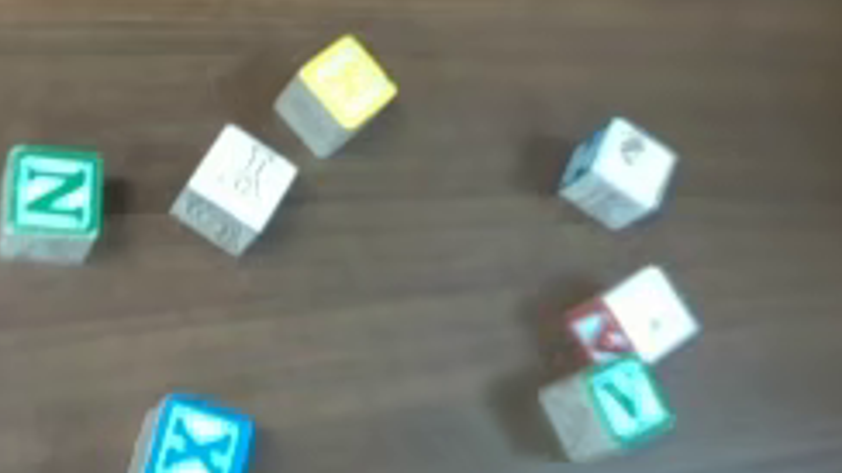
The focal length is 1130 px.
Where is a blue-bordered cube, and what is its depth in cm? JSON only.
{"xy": [198, 436], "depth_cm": 35.1}
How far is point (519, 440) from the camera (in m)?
0.423
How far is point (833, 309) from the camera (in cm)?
50.3
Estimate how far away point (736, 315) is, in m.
0.482
